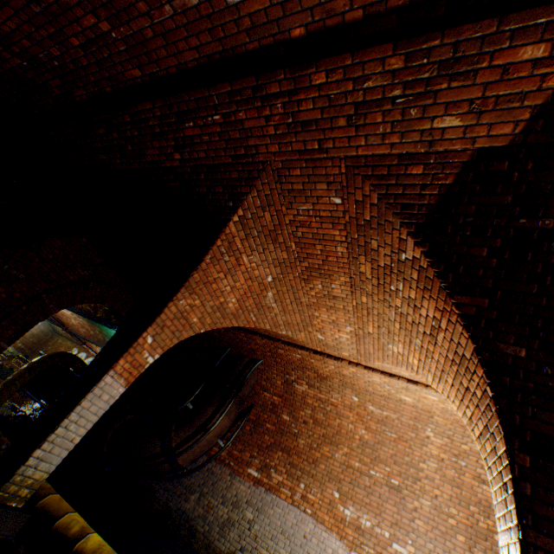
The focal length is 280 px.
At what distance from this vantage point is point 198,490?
22.9 ft

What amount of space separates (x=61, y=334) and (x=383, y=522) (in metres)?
33.3

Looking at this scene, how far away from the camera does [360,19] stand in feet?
6.90

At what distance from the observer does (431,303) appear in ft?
9.93

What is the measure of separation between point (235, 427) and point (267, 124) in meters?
7.69

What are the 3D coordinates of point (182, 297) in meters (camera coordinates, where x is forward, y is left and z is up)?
(4.48, 1.53, -0.33)

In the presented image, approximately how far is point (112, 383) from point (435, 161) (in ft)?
15.9

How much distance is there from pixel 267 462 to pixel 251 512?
1019 millimetres

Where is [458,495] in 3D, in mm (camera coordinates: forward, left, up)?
(5473, -3583, -4318)

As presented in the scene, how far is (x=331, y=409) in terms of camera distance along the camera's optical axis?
22.3 ft

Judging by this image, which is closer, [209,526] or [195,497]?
[209,526]

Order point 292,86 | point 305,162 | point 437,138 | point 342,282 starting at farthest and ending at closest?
point 342,282
point 305,162
point 292,86
point 437,138

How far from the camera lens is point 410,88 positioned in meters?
2.19

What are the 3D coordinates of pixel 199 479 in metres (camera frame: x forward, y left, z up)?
(7.15, 2.00, -5.24)

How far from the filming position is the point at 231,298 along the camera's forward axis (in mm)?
4922

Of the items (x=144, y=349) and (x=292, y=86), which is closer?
(x=292, y=86)

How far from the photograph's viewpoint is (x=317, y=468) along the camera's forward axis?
6.62 meters

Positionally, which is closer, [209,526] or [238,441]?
[209,526]

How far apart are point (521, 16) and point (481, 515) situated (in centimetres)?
747

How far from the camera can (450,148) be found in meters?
2.33

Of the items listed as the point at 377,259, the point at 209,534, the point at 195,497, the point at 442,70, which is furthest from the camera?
the point at 195,497

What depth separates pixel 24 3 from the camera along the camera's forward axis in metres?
2.82

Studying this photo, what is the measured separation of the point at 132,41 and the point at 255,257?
2.91 meters
